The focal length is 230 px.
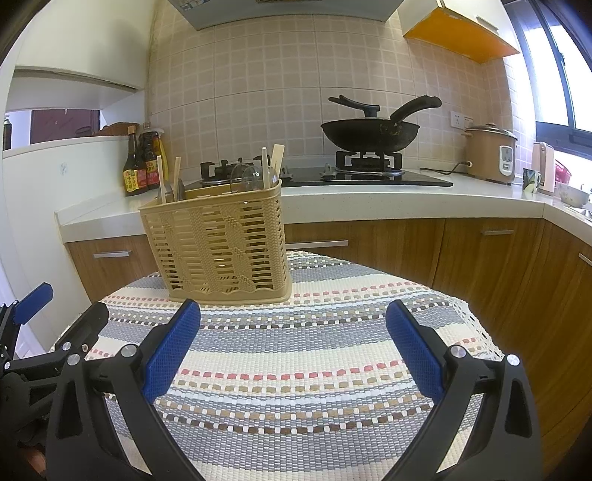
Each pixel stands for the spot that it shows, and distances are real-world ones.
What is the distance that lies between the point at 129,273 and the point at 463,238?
2.618ft

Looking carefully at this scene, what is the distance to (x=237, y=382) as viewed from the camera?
179mm

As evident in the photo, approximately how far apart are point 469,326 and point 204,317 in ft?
1.083

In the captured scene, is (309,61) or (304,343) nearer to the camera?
(304,343)

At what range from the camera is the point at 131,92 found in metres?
0.698

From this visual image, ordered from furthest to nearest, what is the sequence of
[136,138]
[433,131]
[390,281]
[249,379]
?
[433,131]
[136,138]
[390,281]
[249,379]

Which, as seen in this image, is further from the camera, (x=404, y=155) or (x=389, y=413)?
(x=404, y=155)

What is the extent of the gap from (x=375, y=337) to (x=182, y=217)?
251 millimetres

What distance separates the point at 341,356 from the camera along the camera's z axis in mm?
201

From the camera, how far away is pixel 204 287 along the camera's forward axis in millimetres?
281

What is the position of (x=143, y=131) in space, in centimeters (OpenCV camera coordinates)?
(-62.5, -44.9, 71.0)

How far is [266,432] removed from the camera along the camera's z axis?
0.132 m

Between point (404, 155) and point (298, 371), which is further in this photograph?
point (404, 155)

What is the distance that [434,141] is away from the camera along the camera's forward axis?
2.857ft

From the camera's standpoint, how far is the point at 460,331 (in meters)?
0.196

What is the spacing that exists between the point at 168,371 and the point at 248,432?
121mm

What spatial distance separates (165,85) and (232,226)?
40.17 inches

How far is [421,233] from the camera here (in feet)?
1.392

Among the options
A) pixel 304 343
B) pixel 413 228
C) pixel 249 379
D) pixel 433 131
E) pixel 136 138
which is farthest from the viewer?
pixel 433 131

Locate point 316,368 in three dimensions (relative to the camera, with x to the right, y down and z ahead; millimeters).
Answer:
(20, 120, 192)

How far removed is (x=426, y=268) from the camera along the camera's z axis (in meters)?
0.458

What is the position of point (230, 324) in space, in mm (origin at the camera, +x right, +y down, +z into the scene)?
(-78, 100, 254)

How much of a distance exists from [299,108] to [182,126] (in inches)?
20.51
